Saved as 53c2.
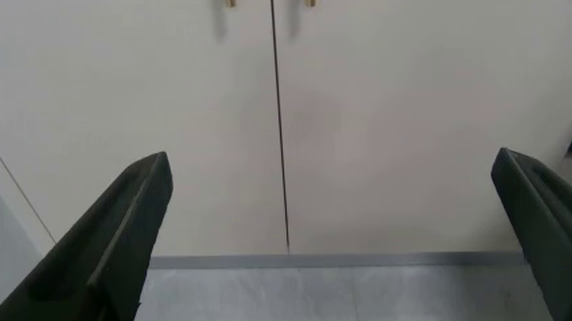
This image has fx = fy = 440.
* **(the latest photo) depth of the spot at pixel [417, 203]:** 0.659 meters.
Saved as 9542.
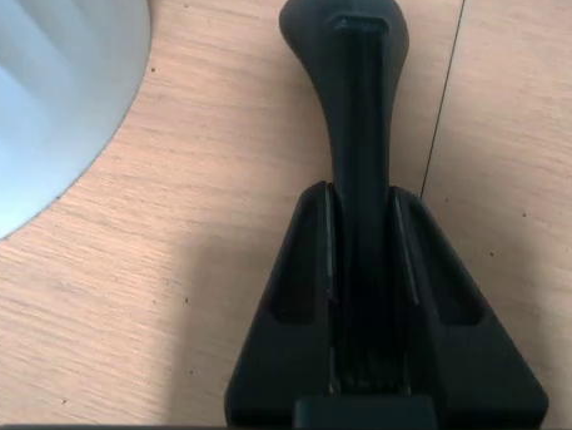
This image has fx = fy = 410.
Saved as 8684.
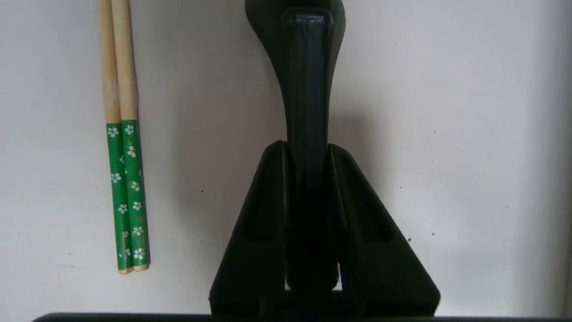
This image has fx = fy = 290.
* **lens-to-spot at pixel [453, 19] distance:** 0.153 meters.
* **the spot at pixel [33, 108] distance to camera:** 0.141 meters.
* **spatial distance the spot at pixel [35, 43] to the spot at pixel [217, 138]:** 0.098 meters.
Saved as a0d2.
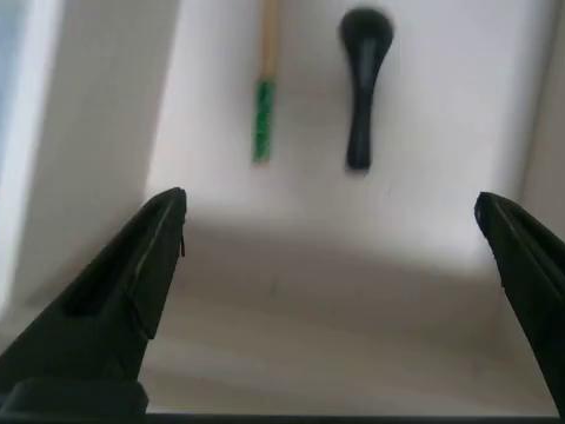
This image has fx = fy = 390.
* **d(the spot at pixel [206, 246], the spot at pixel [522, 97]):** 0.307 meters.
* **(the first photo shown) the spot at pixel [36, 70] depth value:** 0.508 meters.
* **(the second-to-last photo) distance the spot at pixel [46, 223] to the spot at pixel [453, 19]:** 0.233 meters.
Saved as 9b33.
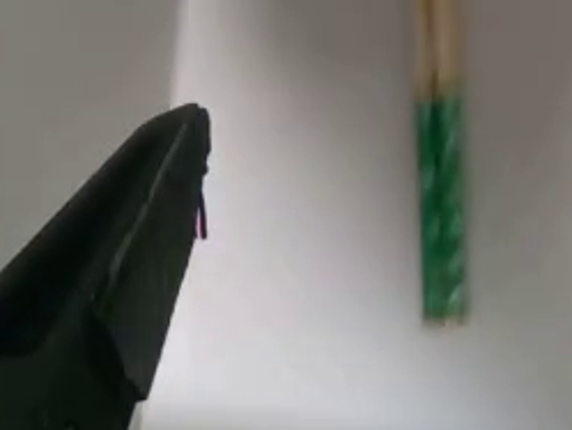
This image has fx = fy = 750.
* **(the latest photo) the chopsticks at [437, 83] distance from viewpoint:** 0.231 meters.
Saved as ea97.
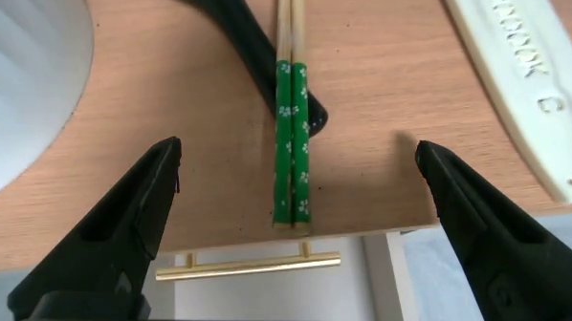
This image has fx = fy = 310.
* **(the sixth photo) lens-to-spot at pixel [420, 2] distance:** 0.179 meters.
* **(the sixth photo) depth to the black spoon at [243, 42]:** 0.158 meters.
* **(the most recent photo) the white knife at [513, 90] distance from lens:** 0.148 meters.
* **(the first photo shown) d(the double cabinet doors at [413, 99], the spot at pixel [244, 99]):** 0.208 meters.
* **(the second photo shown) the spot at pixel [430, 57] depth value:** 0.162 meters.
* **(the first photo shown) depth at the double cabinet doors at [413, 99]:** 0.538 meters.
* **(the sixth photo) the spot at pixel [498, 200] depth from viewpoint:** 0.087 meters.
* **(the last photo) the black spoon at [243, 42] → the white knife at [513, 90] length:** 0.133 meters.
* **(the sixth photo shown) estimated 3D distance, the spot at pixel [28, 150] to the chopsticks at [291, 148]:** 0.118 meters.
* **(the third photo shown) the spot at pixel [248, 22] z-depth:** 0.146 meters.
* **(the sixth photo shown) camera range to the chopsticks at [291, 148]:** 0.138 meters.
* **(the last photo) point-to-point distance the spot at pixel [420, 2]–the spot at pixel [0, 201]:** 0.239 meters.
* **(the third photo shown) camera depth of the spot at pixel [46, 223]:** 0.144 meters.
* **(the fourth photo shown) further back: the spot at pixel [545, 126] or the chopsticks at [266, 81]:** The chopsticks at [266, 81].
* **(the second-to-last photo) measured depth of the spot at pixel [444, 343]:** 0.238 meters.
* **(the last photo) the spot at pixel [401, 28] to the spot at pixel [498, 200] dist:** 0.122 meters.
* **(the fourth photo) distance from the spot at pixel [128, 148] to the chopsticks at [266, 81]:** 0.129 meters.
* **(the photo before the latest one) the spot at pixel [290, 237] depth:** 0.248 meters.
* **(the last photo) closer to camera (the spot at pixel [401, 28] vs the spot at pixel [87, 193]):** The spot at pixel [87, 193].
